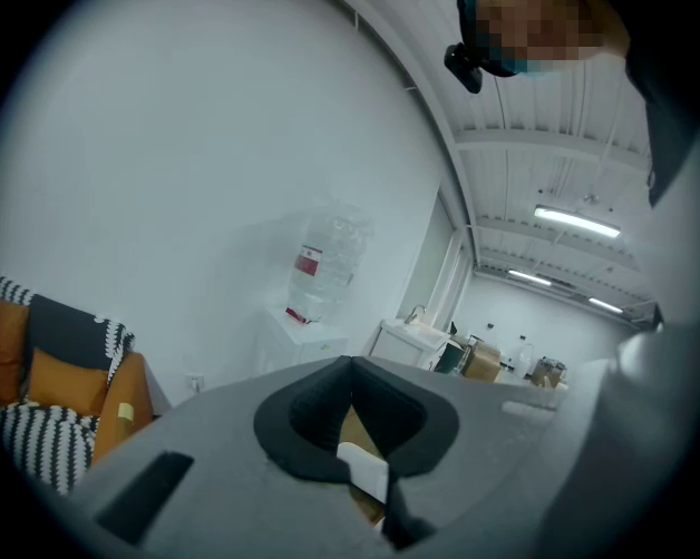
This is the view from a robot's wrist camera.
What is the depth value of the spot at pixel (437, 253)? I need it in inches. 104.2
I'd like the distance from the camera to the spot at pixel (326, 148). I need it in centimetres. 70.1
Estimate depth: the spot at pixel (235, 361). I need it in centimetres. 69.9
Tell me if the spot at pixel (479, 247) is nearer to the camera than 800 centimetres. Yes
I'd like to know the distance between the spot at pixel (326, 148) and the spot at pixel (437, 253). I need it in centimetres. 252.8
